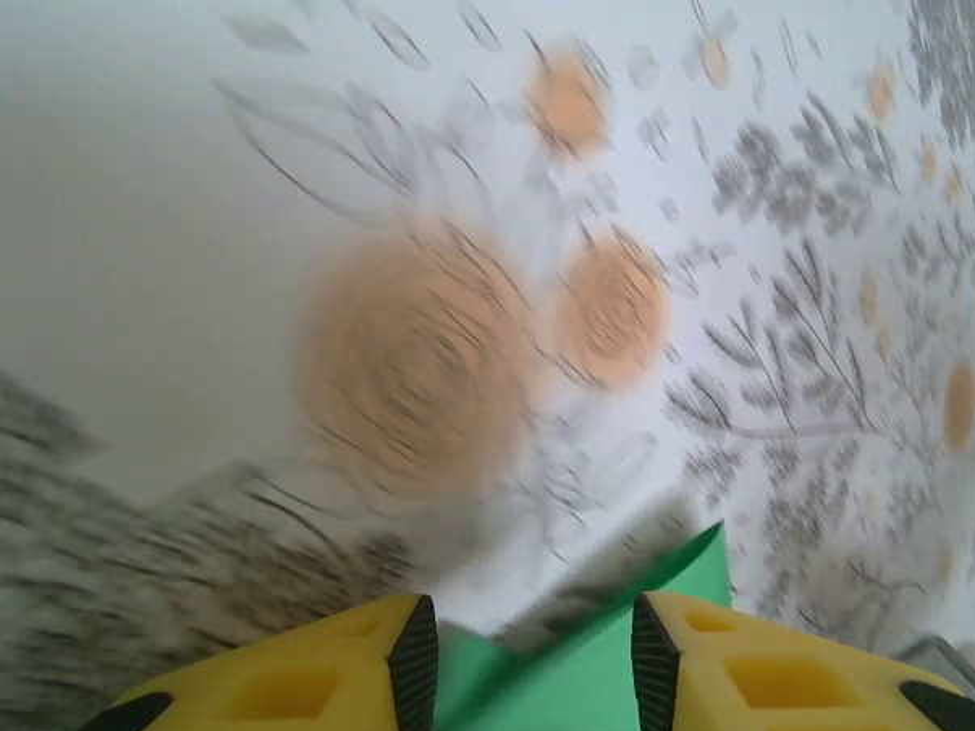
The gripper is lined up with the green paper at [558, 707] once it moves 0.5 cm right and 2.9 cm down.
The approach depth from the fingertips to the green paper at [558, 707] is about 0.7 cm.
